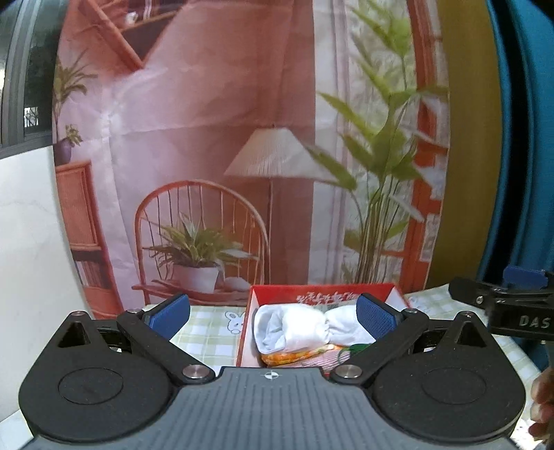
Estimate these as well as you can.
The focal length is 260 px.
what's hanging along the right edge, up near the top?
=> a blue curtain
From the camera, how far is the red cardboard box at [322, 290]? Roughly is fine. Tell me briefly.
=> Estimated at 0.52 metres.
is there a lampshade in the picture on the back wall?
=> yes, there is
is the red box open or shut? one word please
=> open
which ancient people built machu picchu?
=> the inca
